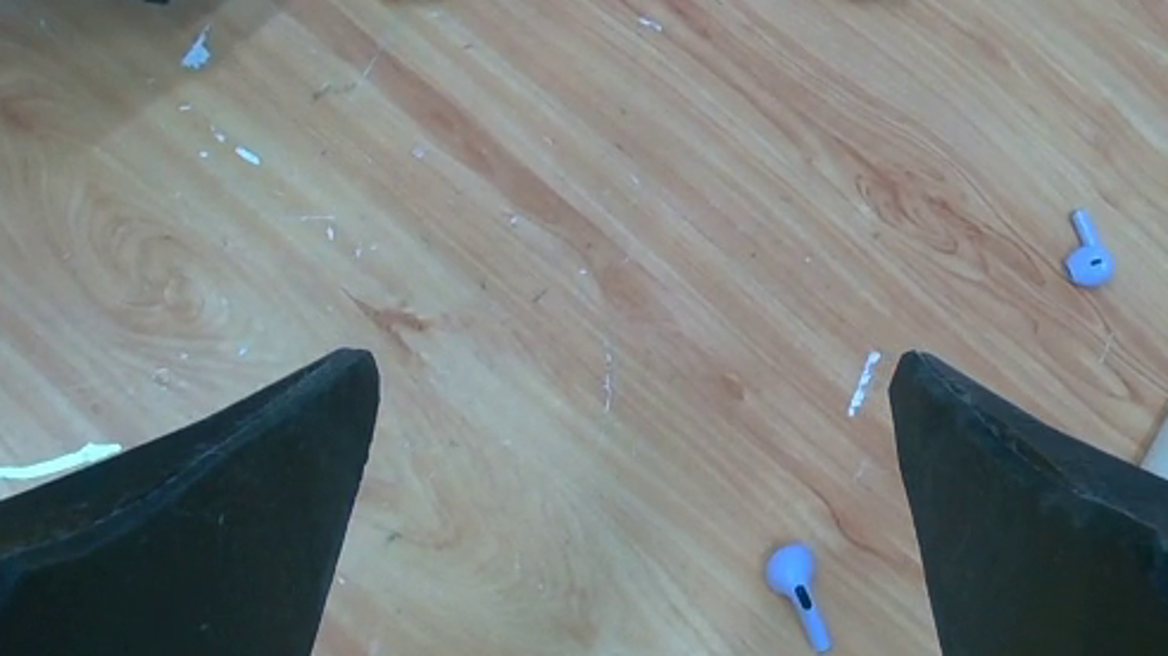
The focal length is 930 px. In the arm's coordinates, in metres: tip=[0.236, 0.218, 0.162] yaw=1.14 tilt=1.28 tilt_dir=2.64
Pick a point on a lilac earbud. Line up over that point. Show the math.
Lilac earbud: at (1093, 267)
Spot straight below the gripper: (536, 507)
Gap right in the image ≈ 0.206 m
Gap up in the image ≈ 0.093 m
Image right, in the arm's axes = (cos(yaw), sin(yaw)) = (cos(1.14), sin(1.14)) = (0.418, 0.909)
Image up, in the arm's axes = (-sin(yaw), cos(yaw)) = (-0.909, 0.418)
Move = gap right * image right + gap up * image up = 0.206 * (0.418, 0.909) + 0.093 * (-0.909, 0.418) = (0.002, 0.226) m
New position = tip + move = (0.236, 0.218) + (0.002, 0.226) = (0.238, 0.444) m
Distance to move = sqrt(0.002^2 + 0.226^2) = 0.226 m
Lined up to begin with (within 0.02 m)? 0.226 >= 0.02, so no
